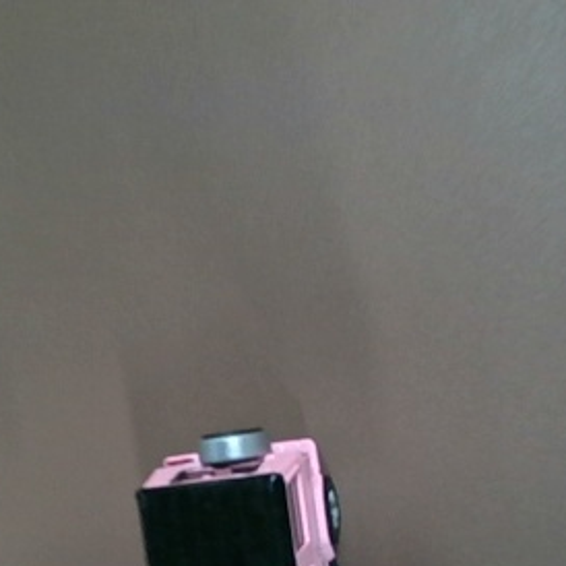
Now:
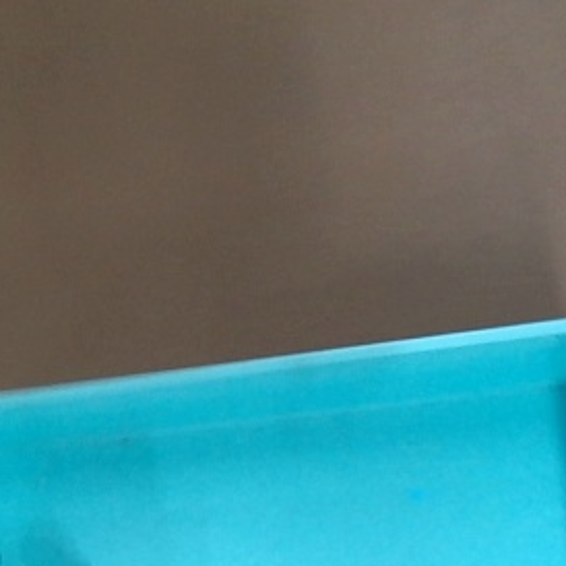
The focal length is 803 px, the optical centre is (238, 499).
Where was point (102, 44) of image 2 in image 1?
[216, 299]
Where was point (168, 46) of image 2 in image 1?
[316, 299]
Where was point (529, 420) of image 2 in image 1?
out of view
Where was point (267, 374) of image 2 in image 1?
out of view
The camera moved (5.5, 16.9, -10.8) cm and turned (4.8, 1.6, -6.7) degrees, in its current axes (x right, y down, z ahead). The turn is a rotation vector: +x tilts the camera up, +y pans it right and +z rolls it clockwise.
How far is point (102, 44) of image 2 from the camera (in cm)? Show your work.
Same point in image 1: (216, 299)
Lens distortion: small
Corrected for the turn = (216, 299) rotated by (-4.8, -1.6, 6.7) degrees = (213, 366)
Parallax in y = 366 - 44 = 322 px
Pixels from centre = 366 - 499 = -133 px
Depth = (focal length * move down - pixels from centre * move ahead) / parallax = (803 * 16.9 - (-133) * (-10.8)) / 322 = (13570.7 - 1436.4) / 322 = 12134.3 / 322 = 37.7 cm
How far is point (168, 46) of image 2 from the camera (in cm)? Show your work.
Same point in image 1: (316, 299)
Lens distortion: small
Corrected for the turn = (316, 299) rotated by (-4.8, -1.6, 6.7) degrees = (311, 378)
Parallax in y = 378 - 46 = 332 px
Pixels from centre = 378 - 499 = -121 px
Depth = (focal length * move down - pixels from centre * move ahead) / parallax = (803 * 16.9 - (-121) * (-10.8)) / 332 = (13570.7 - 1306.8) / 332 = 12263.9 / 332 = 36.9 cm
